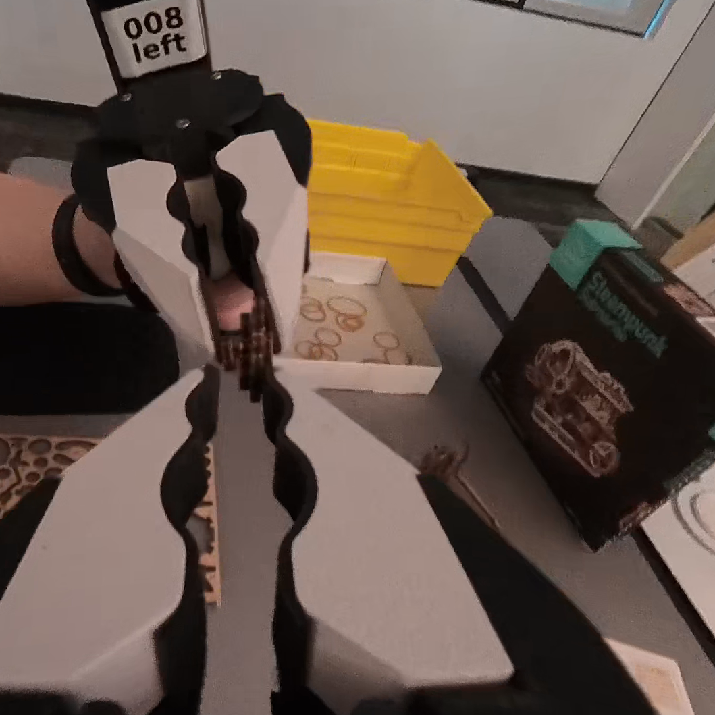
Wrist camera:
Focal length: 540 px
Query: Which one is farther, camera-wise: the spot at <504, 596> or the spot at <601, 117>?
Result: the spot at <601, 117>
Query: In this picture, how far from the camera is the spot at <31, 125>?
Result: approx. 242.8 cm
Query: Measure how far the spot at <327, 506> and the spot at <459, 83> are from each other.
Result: approx. 332.5 cm
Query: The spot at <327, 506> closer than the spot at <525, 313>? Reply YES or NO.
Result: YES
